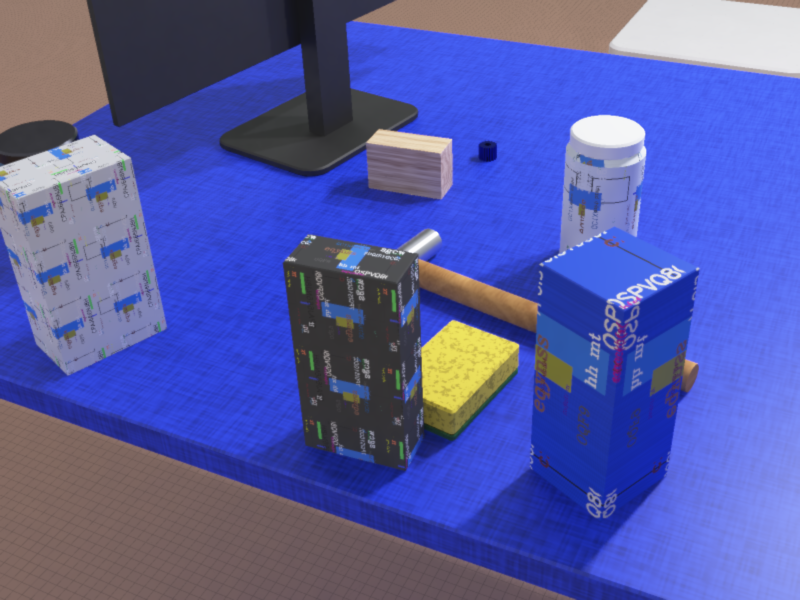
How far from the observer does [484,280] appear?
0.951m

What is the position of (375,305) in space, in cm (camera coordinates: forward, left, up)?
(66.2, 1.6, -0.4)

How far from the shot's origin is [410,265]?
66.4 centimetres

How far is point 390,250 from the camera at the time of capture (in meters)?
0.678

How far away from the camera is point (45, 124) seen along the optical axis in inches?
38.06

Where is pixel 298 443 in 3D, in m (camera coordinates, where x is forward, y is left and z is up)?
(0.771, 0.079, -0.112)

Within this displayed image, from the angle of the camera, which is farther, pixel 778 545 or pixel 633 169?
pixel 633 169

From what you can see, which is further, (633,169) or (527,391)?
(633,169)

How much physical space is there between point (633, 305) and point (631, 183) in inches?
12.80

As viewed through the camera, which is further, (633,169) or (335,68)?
(335,68)

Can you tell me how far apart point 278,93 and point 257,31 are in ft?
0.838

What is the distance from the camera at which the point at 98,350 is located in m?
0.863

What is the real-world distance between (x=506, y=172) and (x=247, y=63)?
31.7cm

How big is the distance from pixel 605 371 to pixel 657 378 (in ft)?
0.162

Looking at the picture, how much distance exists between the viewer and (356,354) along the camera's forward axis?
693 millimetres

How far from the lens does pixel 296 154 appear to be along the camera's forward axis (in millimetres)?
1171

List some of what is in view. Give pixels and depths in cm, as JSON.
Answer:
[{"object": "gear", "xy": [487, 151], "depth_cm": 115.0}, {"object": "block", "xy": [409, 163], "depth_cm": 107.7}]

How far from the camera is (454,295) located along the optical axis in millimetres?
908
